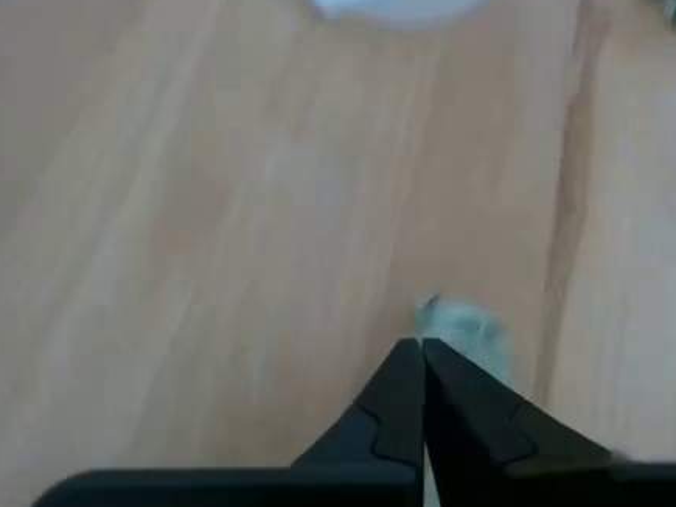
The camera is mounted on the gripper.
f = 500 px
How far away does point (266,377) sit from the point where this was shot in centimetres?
12.7 cm
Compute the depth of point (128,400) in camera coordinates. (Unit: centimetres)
12.0 cm
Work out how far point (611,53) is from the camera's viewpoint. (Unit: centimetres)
19.3 cm
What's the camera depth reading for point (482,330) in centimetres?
13.8 cm
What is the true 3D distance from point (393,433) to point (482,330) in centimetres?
8.1 cm
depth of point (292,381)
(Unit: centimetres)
12.7 cm
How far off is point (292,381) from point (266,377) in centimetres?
0.7 cm
